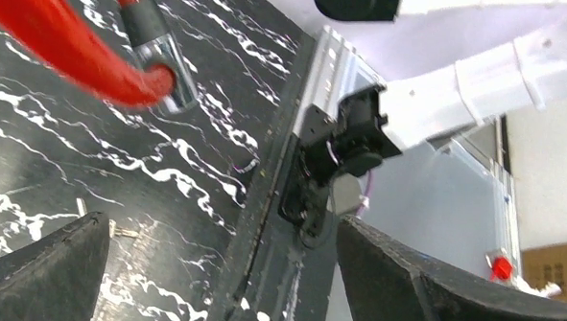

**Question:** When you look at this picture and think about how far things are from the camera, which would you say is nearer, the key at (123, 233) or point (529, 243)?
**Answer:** key at (123, 233)

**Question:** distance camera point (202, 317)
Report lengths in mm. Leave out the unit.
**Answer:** 415

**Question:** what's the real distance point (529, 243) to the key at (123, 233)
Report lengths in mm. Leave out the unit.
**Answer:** 2506

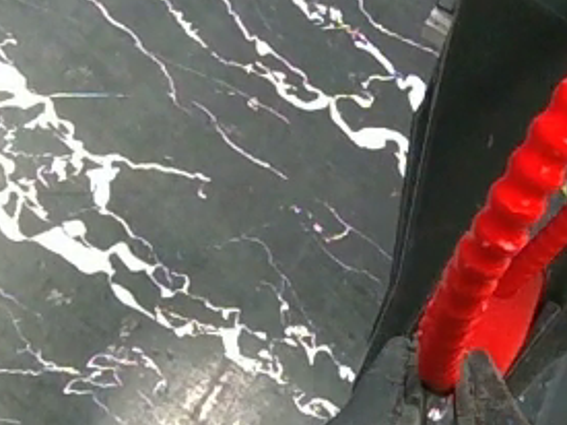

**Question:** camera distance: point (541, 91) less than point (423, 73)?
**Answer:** Yes

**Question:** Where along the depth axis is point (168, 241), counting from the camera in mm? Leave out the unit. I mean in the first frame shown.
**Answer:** 422

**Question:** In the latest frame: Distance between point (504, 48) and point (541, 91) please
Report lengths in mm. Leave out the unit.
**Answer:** 11

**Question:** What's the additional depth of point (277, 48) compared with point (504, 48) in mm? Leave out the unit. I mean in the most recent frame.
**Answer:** 312

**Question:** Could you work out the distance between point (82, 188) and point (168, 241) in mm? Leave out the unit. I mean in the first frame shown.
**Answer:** 103

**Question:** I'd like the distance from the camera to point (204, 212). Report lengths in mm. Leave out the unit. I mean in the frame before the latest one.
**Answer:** 463

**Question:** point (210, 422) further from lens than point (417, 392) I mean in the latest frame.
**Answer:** Yes

